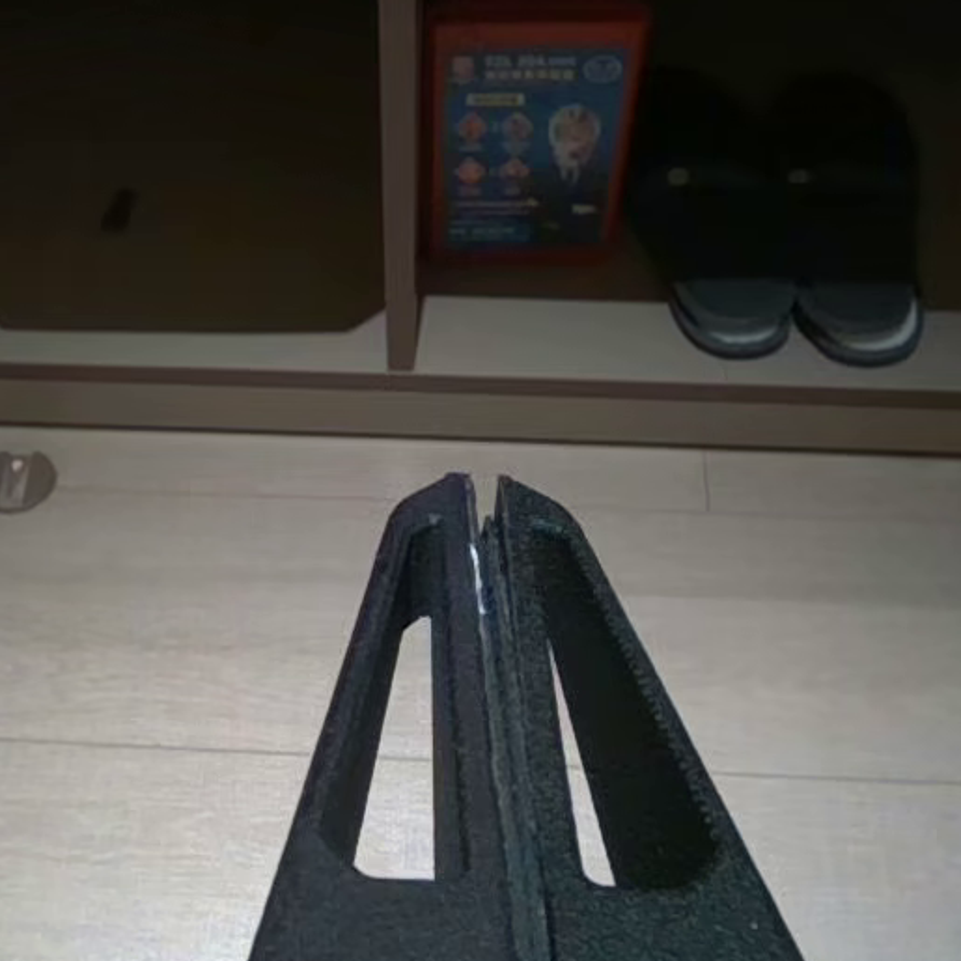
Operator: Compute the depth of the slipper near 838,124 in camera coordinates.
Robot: about 89.9cm
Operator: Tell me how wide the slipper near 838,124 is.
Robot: about 8.9cm
